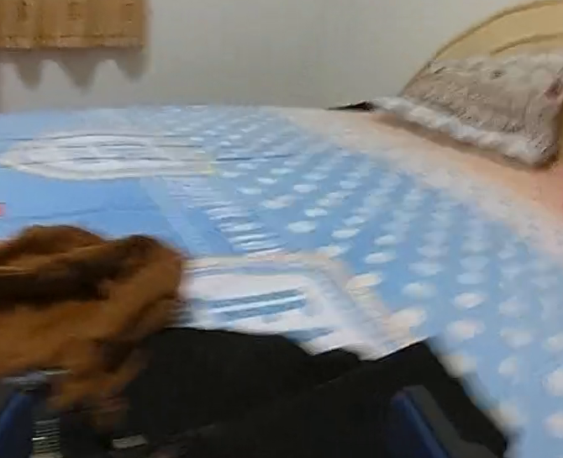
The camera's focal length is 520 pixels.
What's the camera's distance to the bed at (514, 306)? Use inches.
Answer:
20.4 in
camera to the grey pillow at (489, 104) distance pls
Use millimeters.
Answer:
1362 mm
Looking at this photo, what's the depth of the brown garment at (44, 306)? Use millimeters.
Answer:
346 mm
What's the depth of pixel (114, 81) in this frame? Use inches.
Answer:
75.5 in
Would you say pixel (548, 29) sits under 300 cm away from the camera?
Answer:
Yes
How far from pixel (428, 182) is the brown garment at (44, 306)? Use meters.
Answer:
0.735 m
